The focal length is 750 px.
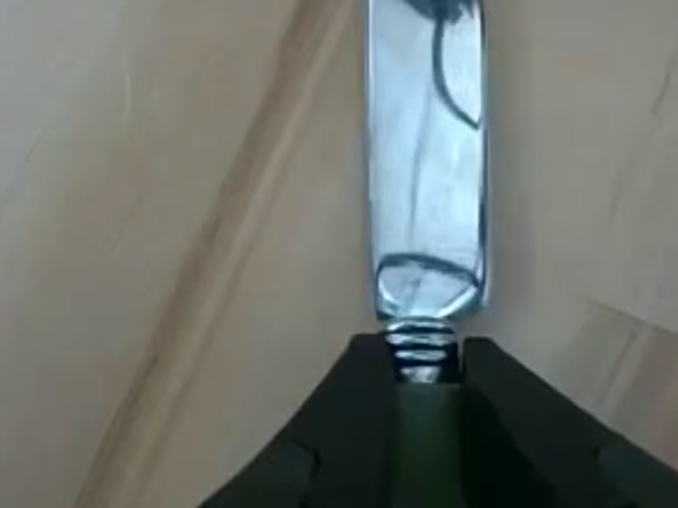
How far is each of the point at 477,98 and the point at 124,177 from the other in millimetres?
53

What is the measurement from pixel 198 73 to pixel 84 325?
41 mm

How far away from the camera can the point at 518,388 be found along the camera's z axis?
8.7 cm

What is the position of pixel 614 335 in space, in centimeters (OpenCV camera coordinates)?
(3.8, 1.1, 10.2)

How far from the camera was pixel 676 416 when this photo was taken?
0.100 m

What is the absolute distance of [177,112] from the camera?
11.4 centimetres

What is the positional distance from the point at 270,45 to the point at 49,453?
0.222 feet

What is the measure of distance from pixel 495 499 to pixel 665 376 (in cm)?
3.4

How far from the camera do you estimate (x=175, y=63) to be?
0.380 ft

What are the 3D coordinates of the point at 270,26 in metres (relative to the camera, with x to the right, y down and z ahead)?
(-0.010, -0.035, 0.116)

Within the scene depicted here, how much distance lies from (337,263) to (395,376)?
0.060 feet

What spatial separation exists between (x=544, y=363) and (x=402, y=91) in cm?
4.3

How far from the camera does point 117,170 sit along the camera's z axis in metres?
0.113

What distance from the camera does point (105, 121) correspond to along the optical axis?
0.115 meters

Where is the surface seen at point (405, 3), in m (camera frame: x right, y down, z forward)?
(0.010, -0.037, 0.111)

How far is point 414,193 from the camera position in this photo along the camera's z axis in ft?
0.345

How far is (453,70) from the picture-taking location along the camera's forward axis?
10.8cm

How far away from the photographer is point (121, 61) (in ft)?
0.383
